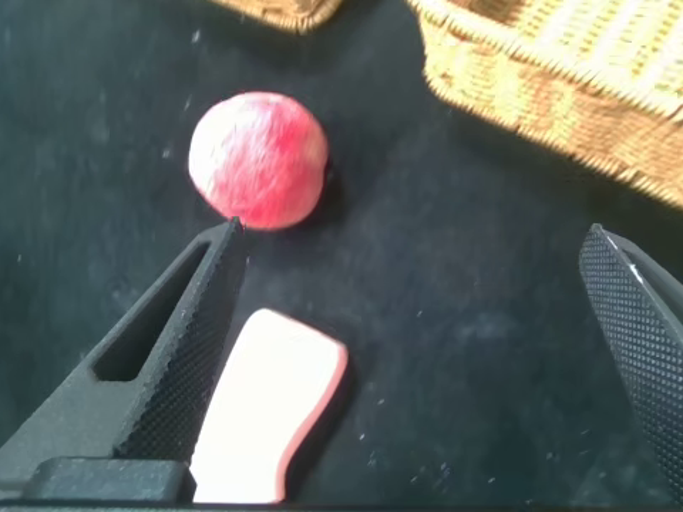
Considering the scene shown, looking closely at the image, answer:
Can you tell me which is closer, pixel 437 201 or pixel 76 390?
pixel 76 390

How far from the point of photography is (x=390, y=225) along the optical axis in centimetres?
24.9

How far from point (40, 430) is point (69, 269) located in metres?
0.269

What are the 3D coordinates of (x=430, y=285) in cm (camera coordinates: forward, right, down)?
(23.3, 4.6, 1.5)

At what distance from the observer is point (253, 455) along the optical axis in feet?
0.707

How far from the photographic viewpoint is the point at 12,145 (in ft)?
1.179

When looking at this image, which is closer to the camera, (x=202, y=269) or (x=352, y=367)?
(x=202, y=269)

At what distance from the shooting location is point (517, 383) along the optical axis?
20.7 cm

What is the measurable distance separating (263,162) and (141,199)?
0.129 m

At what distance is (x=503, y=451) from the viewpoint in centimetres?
20.0

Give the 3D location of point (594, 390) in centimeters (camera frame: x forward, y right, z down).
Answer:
(19.6, 11.2, 6.0)

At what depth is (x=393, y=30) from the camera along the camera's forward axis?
28.5 centimetres

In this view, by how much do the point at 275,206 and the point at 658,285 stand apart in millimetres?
172

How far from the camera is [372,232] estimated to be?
0.826 ft

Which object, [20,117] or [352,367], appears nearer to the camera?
[352,367]

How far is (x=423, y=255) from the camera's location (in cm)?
23.9

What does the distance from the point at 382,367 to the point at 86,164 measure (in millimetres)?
251

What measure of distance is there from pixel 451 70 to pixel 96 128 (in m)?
0.252

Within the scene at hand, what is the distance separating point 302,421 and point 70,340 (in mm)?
166

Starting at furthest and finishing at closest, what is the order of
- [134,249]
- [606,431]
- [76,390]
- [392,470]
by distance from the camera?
[134,249] > [392,470] > [606,431] > [76,390]

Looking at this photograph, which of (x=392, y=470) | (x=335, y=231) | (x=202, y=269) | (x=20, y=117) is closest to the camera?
(x=202, y=269)

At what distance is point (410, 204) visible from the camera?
0.818 ft

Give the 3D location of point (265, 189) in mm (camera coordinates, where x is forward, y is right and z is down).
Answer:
(224, -36, -31)
